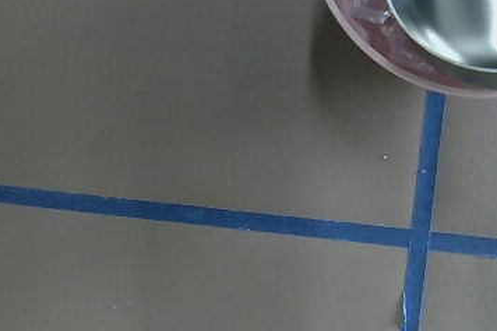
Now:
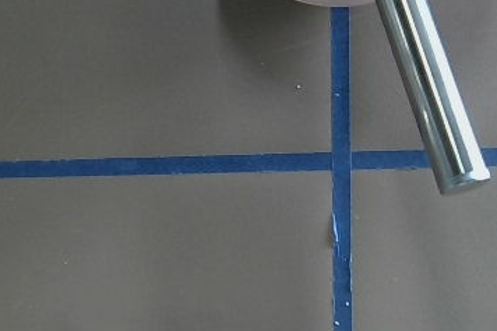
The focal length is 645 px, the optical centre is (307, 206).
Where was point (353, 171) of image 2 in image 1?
[430, 251]
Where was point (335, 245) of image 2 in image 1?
[403, 325]
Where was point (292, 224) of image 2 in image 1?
[360, 297]
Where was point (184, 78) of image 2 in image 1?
[264, 131]
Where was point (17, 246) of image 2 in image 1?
[64, 283]
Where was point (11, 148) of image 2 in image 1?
[69, 179]
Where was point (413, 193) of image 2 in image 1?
[489, 282]
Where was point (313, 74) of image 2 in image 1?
[400, 146]
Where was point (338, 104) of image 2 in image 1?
[423, 180]
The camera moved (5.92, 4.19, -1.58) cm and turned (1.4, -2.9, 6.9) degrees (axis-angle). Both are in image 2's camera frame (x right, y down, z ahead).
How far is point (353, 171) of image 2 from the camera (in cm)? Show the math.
Match in image 1: (430, 251)
Lens distortion: small
Corrected for the turn = (430, 251) rotated by (-1.4, 2.9, -6.9) degrees = (470, 250)
Shift in x = 470 - 353 = 117 px
Pixels from centre = 470 - 307 = 163 px
Depth = (focal length × move right - pixels from centre × move ahead) / shift = (645 × 5.92 - 163 × (-1.58)) / 117 = (3818.4 - (-257.54)) / 117 = 4075.94 / 117 = 34.8 cm
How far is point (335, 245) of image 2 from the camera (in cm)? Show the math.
Match in image 1: (403, 325)
Lens distortion: small
Corrected for the turn = (403, 325) rotated by (-1.4, 2.9, -6.9) degrees = (452, 328)
Shift in x = 452 - 335 = 117 px
Pixels from centre = 452 - 307 = 145 px
Depth = (focal length × move right - pixels from centre × move ahead) / shift = (645 × 5.92 - 145 × (-1.58)) / 117 = (3818.4 - (-229.1)) / 117 = 4047.5 / 117 = 34.6 cm
